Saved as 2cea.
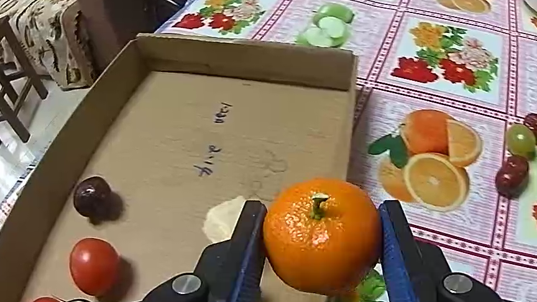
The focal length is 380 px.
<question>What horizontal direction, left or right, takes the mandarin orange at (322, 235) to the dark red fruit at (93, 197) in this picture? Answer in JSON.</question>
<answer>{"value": "left"}</answer>
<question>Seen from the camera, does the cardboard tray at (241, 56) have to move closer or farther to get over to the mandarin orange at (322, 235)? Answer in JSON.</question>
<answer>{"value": "closer"}</answer>
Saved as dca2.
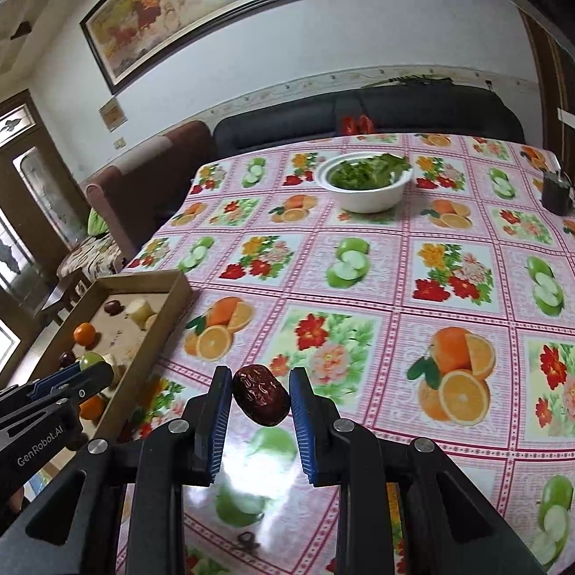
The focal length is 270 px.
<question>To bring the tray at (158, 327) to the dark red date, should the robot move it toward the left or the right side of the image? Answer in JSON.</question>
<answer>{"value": "right"}</answer>
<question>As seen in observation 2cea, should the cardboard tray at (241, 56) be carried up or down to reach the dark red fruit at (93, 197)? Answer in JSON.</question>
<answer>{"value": "down"}</answer>
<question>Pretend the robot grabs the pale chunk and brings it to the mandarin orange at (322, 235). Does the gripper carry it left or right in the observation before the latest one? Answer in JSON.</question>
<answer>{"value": "right"}</answer>
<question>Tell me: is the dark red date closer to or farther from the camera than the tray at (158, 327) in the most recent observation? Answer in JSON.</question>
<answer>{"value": "closer"}</answer>
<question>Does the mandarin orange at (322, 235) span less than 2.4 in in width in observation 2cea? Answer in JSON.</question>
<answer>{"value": true}</answer>
